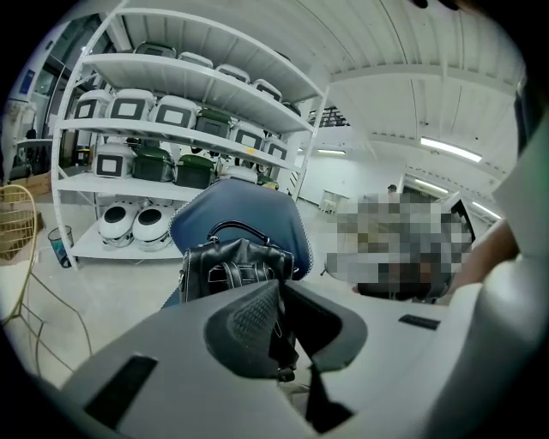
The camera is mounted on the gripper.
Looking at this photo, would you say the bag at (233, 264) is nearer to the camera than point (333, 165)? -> Yes.
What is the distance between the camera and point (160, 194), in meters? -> I'd say 0.661 m.
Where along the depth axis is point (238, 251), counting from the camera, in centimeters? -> About 26.2 cm.
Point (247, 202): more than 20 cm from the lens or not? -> Yes.
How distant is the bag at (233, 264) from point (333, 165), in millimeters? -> I'd say 5422 mm.
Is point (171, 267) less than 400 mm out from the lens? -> No.
